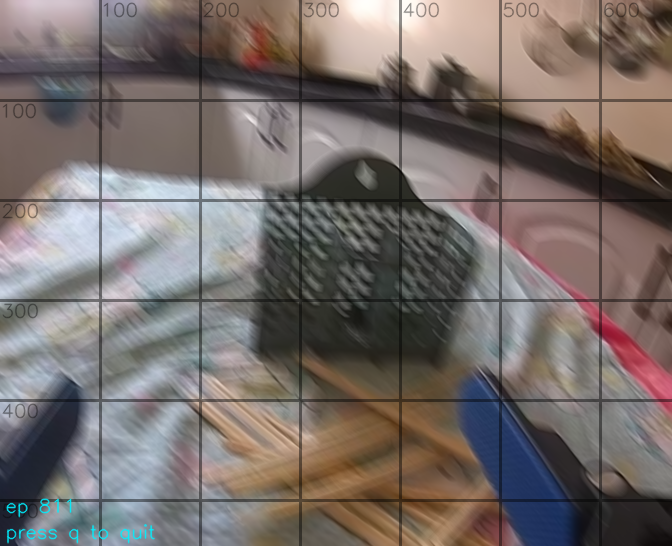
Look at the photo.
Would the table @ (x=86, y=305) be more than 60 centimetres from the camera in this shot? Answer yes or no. No
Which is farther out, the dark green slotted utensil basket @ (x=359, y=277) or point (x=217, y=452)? The dark green slotted utensil basket @ (x=359, y=277)
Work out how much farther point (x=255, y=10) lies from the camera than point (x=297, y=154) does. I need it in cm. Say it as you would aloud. Seventy-five centimetres
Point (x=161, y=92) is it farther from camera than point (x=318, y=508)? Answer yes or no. Yes
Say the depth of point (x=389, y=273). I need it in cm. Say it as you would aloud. Thirty-seven centimetres
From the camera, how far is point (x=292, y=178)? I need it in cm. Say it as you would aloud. One hundred thirty-nine centimetres
